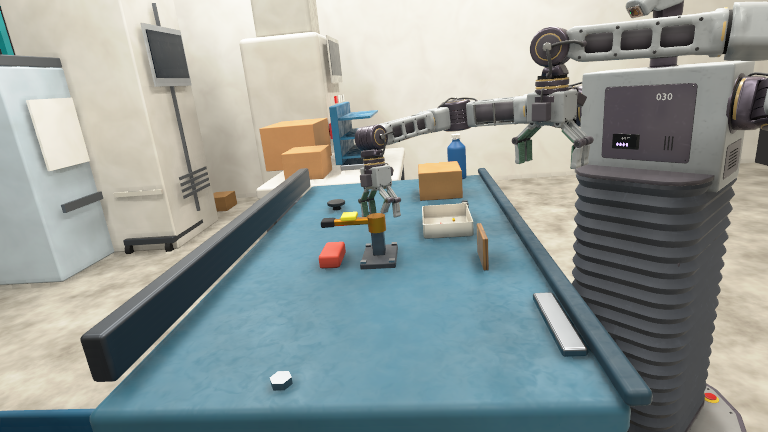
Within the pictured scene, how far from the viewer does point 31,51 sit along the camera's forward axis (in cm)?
376.5

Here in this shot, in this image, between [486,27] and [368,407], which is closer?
[368,407]

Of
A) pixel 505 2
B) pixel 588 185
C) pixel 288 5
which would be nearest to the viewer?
pixel 588 185

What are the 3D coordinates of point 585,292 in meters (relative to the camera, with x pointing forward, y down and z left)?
(1.275, 0.219, -0.578)

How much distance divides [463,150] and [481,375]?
1531 mm

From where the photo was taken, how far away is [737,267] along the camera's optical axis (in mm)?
2874

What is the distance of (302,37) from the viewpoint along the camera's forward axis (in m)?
4.142

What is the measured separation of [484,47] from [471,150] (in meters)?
1.234

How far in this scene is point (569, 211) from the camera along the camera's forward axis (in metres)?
4.272

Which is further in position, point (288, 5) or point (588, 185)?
point (288, 5)

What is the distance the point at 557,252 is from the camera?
11.020 feet

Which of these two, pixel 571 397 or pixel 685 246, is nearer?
pixel 571 397

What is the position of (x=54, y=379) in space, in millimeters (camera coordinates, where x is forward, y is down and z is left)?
(2344, 862, 1738)

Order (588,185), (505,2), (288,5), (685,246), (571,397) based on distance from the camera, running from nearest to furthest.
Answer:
(571,397) → (685,246) → (588,185) → (288,5) → (505,2)

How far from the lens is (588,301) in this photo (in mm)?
1276

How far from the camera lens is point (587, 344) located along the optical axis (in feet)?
2.662

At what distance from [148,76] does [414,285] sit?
379.0 centimetres

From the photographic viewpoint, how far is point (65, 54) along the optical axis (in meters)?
3.752

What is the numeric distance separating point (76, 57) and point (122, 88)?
439 millimetres

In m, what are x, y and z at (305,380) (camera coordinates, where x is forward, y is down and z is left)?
(0.792, 0.293, 0.140)

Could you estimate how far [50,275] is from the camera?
11.962 feet

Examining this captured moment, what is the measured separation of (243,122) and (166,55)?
1738mm

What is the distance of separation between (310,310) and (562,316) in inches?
21.68
